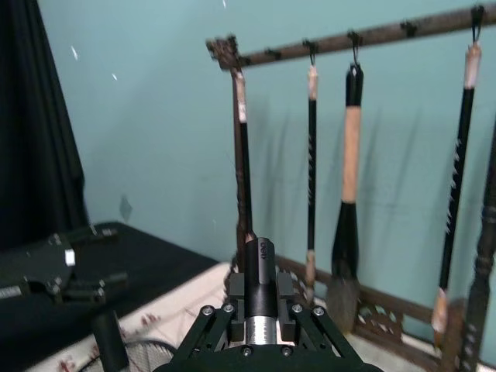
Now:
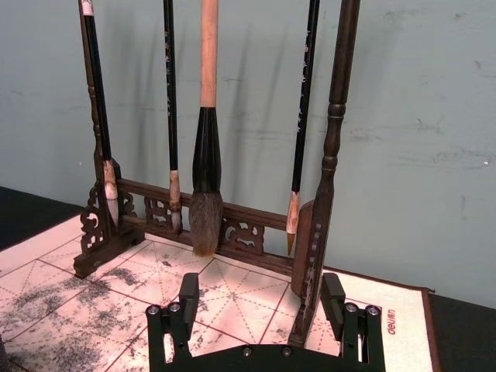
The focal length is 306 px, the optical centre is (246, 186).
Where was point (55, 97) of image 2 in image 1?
[198, 166]
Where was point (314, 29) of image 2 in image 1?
[465, 139]
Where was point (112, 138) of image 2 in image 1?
hidden
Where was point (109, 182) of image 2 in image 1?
hidden
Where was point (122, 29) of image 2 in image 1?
[258, 114]
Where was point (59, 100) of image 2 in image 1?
[201, 169]
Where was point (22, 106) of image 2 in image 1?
[173, 173]
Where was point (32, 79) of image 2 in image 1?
[182, 152]
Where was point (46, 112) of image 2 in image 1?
[190, 178]
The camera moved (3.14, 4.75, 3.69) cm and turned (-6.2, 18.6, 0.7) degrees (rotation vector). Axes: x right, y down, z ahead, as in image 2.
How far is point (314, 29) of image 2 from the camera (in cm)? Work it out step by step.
Same point in image 1: (465, 139)
Lens distortion: small
Corrected for the turn = (465, 139) rotated by (6.2, -18.6, -0.7) degrees = (342, 112)
Shift in y = 112 − 29 = 83 px
Pixels from centre = 112 − 186 = -74 px
Depth = (focal length × move down − pixels from centre × move ahead) ÷ shift = (306 × 4.75 − (-74) × 3.69) ÷ 83 = (1453.5 − (-273.06)) ÷ 83 = 1726.56 ÷ 83 = 20.8 cm
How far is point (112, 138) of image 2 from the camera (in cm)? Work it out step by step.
Same point in image 1: hidden, so can't triangulate
Depth by eye ≈ 46.7 cm
